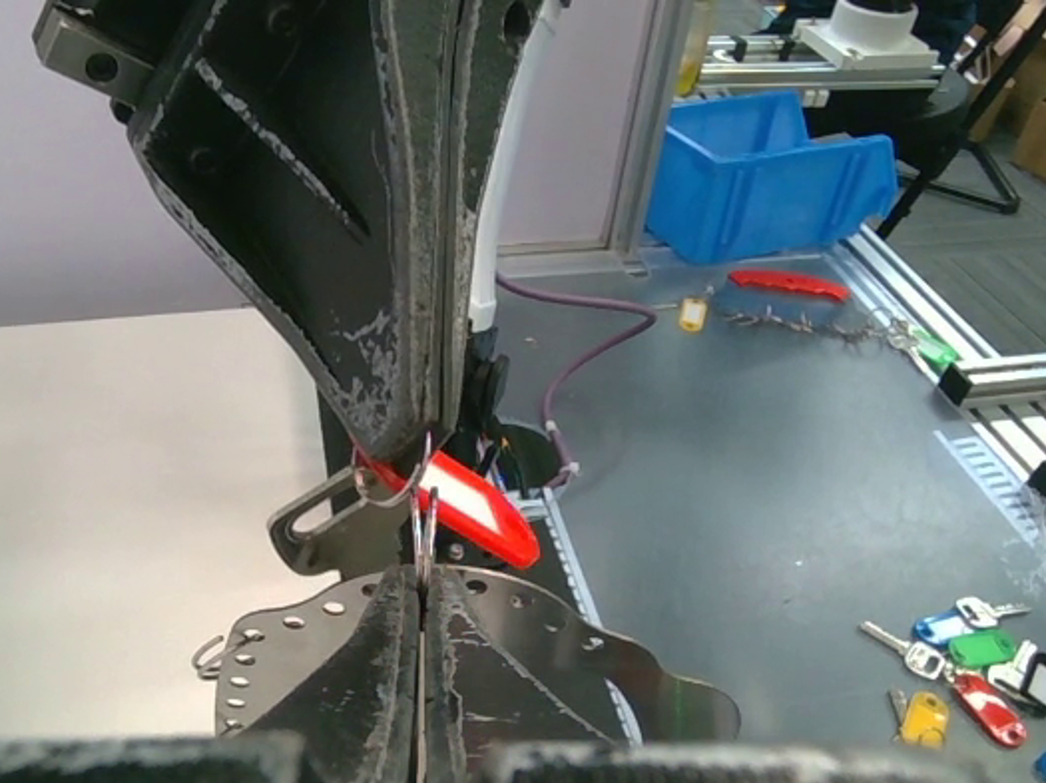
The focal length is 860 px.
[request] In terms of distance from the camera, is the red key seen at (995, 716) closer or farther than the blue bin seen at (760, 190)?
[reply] closer
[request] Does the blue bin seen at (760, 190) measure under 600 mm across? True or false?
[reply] true
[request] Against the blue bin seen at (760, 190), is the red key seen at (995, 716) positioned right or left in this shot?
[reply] right
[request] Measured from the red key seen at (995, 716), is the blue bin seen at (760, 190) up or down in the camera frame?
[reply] up
